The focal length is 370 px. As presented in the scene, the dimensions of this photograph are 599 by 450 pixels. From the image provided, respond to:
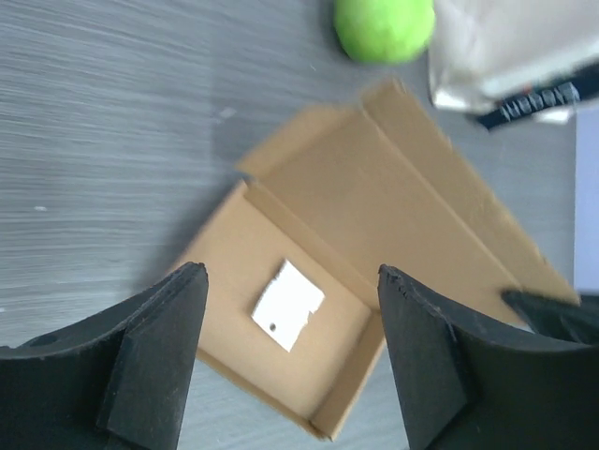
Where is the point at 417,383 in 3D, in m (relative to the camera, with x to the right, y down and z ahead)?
(0.033, 0.044, 0.101)

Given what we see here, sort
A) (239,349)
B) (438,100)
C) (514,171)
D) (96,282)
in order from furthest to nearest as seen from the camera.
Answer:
(514,171) > (438,100) > (239,349) > (96,282)

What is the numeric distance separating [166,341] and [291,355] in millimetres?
279

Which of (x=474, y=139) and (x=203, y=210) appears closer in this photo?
(x=203, y=210)

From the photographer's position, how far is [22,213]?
0.252m

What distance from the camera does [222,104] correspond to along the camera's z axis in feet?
1.063

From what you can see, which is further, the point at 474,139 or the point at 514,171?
the point at 514,171

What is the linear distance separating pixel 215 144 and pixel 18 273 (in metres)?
0.174

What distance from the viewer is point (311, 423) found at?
1.202 ft

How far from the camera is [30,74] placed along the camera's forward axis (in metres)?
0.253

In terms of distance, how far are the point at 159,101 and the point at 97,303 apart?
165 millimetres

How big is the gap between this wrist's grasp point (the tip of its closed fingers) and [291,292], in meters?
0.210

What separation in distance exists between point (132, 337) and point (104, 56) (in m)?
0.272

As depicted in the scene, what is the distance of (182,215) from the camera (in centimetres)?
30.7

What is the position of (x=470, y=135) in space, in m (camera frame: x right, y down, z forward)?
(0.235, -0.126, 0.505)

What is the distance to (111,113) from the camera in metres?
0.279

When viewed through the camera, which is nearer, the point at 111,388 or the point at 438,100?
the point at 111,388

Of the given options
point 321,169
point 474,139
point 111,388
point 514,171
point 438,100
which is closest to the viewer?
point 111,388

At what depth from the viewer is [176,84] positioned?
0.997ft

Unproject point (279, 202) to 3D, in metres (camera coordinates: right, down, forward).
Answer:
(-0.018, -0.020, 0.308)

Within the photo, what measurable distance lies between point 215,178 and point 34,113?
136 millimetres

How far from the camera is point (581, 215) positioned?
26.46 inches

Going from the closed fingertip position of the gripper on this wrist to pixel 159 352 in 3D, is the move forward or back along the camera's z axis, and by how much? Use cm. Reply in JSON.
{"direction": "back", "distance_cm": 5.2}

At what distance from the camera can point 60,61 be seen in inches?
10.32

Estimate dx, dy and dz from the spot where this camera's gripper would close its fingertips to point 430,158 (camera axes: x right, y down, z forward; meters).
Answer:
(0.075, -0.056, 0.055)

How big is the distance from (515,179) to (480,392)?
23.17 inches

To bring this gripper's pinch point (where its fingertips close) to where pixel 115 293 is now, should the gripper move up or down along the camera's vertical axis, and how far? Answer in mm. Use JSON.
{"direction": "down", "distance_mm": 33}
